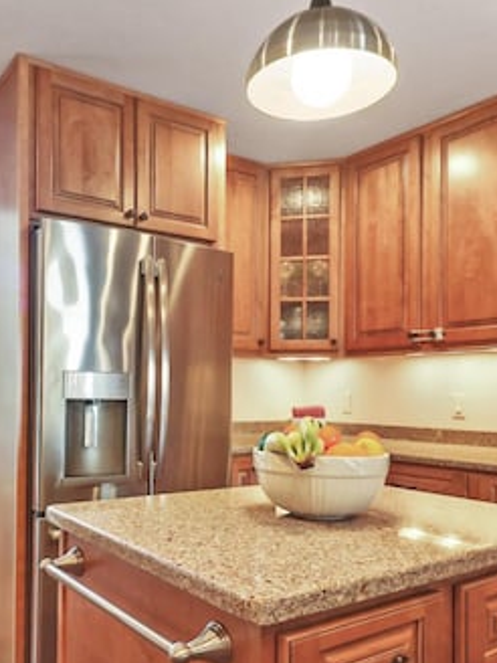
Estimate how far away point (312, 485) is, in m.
1.16
